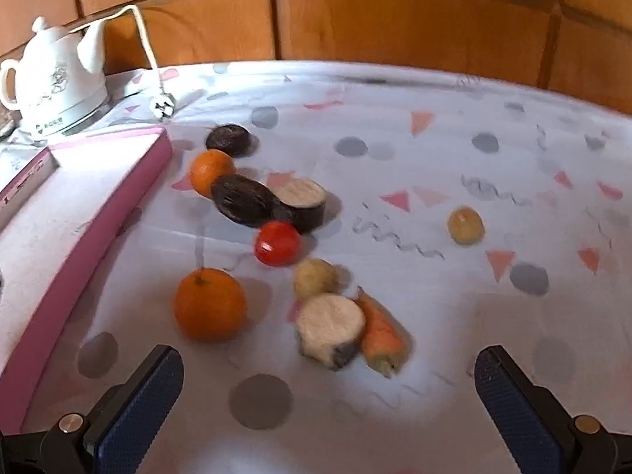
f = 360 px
Suppose the white kettle is dragged straight away from the red tomato at (279,240). Which way does it move in the camera's view, left or right?
Answer:
Left
If two balls were rolled at equal speed straight from the camera, one to the red tomato at (279,240) and one to the white kettle, which object would be hit first, the red tomato at (279,240) or the white kettle?
Answer:
The red tomato
Towing the red tomato at (279,240) and the white kettle away from the lens together, is the red tomato at (279,240) the trailing one?
Answer:
Yes
If a banner gradually covered the image from the bottom up, which of the red tomato at (279,240) or the white kettle would be hidden first?
Answer:
The red tomato
Scanning the photo bottom row first and moving up, which gets encountered earlier, the red tomato at (279,240) or the white kettle?
Answer:
The red tomato
If the gripper were directly over the red tomato at (279,240) but should be over the white kettle, which way should it shift to correct the error, right or left?
Answer:
Left
